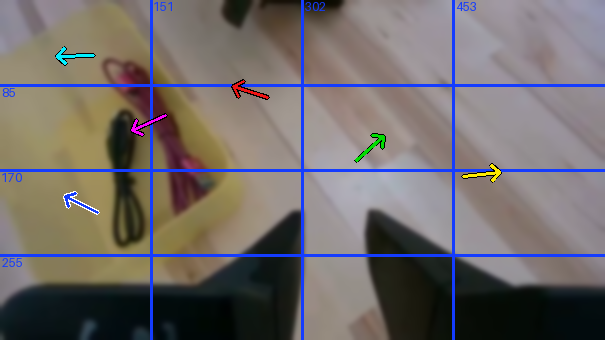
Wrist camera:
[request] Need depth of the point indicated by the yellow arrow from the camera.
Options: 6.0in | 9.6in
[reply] 9.6in
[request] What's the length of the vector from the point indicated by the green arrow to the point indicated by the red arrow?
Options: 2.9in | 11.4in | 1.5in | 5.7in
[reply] 5.7in
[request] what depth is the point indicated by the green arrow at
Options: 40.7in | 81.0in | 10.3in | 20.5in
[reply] 10.3in
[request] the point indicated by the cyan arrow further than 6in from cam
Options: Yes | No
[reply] Yes
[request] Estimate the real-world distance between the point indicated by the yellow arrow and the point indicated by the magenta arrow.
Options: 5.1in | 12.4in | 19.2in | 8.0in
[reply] 12.4in
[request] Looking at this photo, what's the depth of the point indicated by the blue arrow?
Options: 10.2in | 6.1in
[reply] 10.2in
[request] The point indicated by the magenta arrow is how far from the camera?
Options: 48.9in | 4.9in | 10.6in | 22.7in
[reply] 10.6in
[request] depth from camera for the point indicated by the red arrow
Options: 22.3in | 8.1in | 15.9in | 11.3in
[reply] 11.3in
